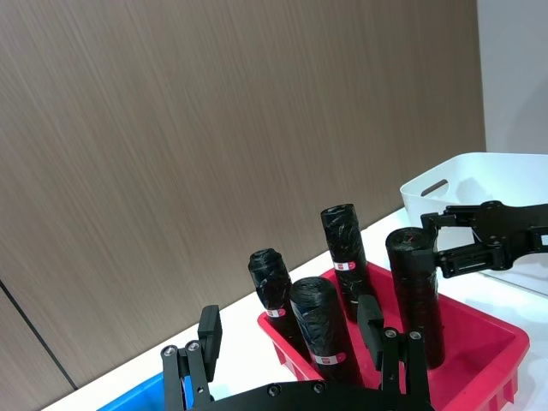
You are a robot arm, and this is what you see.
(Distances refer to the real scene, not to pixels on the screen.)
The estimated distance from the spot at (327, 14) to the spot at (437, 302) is 50.0 centimetres.
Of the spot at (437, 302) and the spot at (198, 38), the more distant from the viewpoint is the spot at (198, 38).
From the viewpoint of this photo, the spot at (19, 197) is 44.1 centimetres away.
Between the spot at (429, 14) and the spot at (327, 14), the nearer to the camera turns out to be the spot at (327, 14).
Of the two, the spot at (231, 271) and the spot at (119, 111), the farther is the spot at (231, 271).
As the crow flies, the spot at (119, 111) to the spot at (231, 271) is 31.5 centimetres.
